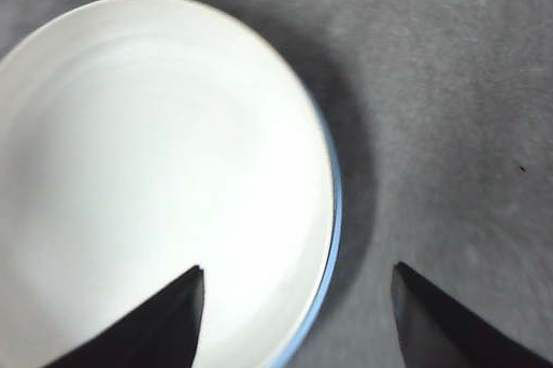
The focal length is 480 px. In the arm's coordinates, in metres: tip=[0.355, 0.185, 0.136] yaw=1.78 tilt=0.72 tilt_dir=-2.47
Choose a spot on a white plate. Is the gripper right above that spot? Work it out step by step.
White plate: at (137, 198)
Where the gripper would land: (380, 288)
Offset right in the image ≈ -0.122 m
Offset up in the image ≈ 0.044 m
Image right, in the arm's axes = (cos(yaw), sin(yaw)) = (cos(1.78), sin(1.78)) = (-0.208, 0.978)
Image up, in the arm's axes = (-sin(yaw), cos(yaw)) = (-0.978, -0.208)
Move = offset right · image right + offset up · image up = -0.122 · (-0.208, 0.978) + 0.044 · (-0.978, -0.208) = (-0.018, -0.128) m
Goal = tip + move = (0.355, 0.185) + (-0.018, -0.128) = (0.337, 0.057) m
Distance to move = √((-0.018)² + (-0.128)²) = 0.129 m
Lined up (within 0.02 m)? 0.129 ≥ 0.02, so no
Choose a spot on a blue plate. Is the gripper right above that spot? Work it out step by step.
Blue plate: at (331, 221)
Where the gripper would land: (380, 288)
Offset right in the image ≈ -0.013 m
Offset up in the image ≈ 0.026 m
Image right, in the arm's axes = (cos(yaw), sin(yaw)) = (cos(1.78), sin(1.78)) = (-0.208, 0.978)
Image up, in the arm's axes = (-sin(yaw), cos(yaw)) = (-0.978, -0.208)
Move = offset right · image right + offset up · image up = -0.013 · (-0.208, 0.978) + 0.026 · (-0.978, -0.208) = (-0.023, -0.018) m
Goal = tip + move = (0.355, 0.185) + (-0.023, -0.018) = (0.332, 0.167) m
Distance to move = √((-0.023)² + (-0.018)²) = 0.029 m
Lined up (within 0.02 m)? 0.029 ≥ 0.02, so no
